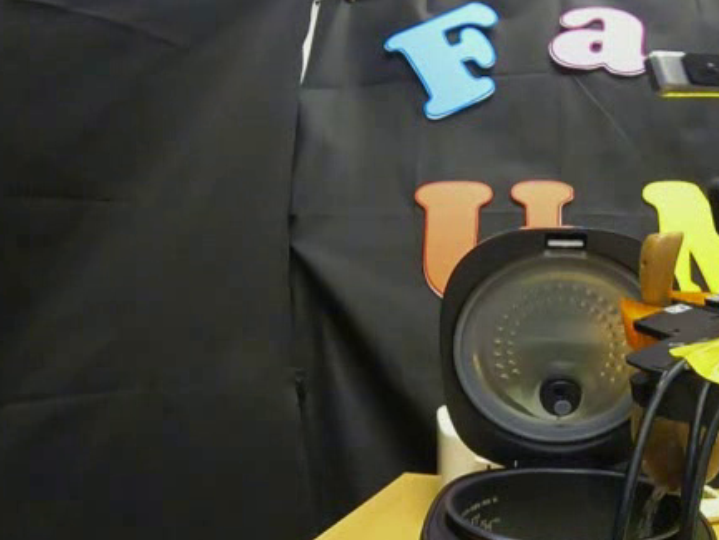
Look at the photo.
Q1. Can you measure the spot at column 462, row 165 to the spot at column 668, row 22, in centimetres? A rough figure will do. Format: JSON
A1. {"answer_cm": 66}

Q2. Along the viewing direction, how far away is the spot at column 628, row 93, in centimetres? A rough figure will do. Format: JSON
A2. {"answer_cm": 101}

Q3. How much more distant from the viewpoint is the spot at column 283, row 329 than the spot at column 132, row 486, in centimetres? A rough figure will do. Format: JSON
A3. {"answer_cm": 30}

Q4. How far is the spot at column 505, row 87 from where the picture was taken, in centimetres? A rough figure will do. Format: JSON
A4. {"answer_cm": 111}

